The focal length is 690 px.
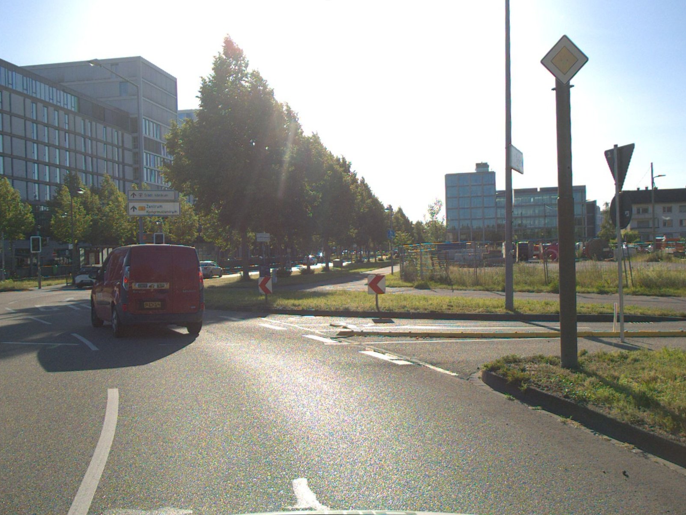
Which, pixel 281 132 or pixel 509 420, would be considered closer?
pixel 509 420

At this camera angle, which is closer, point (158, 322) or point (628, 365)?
point (628, 365)

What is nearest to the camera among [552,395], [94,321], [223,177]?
[552,395]

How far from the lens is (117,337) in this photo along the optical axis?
1385 cm

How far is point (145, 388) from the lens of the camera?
8092 mm

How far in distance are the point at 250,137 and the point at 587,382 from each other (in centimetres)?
3539

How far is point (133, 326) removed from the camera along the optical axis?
42.0ft

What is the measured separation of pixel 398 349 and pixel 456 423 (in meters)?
5.15

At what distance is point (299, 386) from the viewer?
8329 mm

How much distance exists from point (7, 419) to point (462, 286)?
24.2 m

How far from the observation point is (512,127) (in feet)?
58.3

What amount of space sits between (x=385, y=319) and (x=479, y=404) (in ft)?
34.6

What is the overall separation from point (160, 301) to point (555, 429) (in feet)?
27.9

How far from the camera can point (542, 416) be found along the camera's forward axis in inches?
267

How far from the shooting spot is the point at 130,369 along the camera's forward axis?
377 inches

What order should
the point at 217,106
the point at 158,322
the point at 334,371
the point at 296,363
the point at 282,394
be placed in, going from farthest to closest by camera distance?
the point at 217,106 → the point at 158,322 → the point at 296,363 → the point at 334,371 → the point at 282,394

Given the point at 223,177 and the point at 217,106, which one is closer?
the point at 223,177

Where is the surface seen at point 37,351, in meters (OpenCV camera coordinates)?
(-5.15, 1.51, 11.58)

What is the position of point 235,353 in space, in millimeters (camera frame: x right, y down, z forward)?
(-1769, 1500, 11326)

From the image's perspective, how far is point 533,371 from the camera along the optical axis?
27.1 ft

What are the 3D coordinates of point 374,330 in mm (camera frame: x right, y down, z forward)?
(684, 1505, 15043)

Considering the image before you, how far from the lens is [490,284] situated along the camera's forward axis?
29.5 meters

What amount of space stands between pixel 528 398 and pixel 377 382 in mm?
1856
